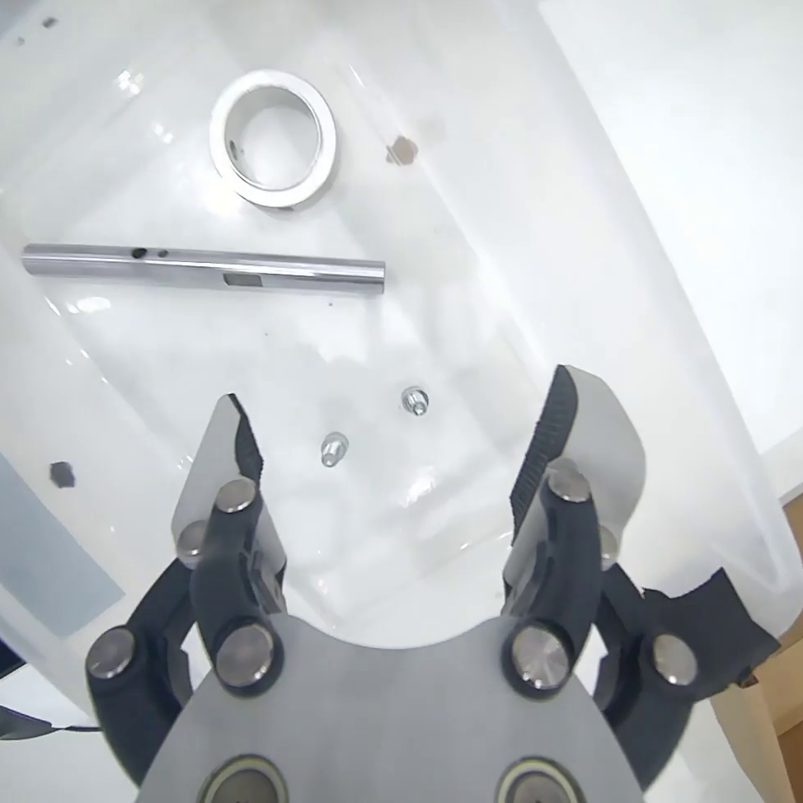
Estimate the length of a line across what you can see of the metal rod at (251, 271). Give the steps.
Real size ≈ 15.9 cm
Edges: (22, 258), (384, 280)
Size in pixels = √((384 − 22)² + (280 − 258)²) = 363 px
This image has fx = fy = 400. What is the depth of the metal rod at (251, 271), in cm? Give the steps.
Depth = focal length × real size ÷ size in pixels = 400 × 15.9 ÷ 363 = 17.5 cm
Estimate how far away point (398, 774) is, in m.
0.048
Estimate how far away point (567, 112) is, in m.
0.169
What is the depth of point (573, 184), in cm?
17.6
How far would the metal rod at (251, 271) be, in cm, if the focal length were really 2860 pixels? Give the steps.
Depth = focal length × real size ÷ size in pixels = 2860 × 15.9 ÷ 363 = 125.3 cm
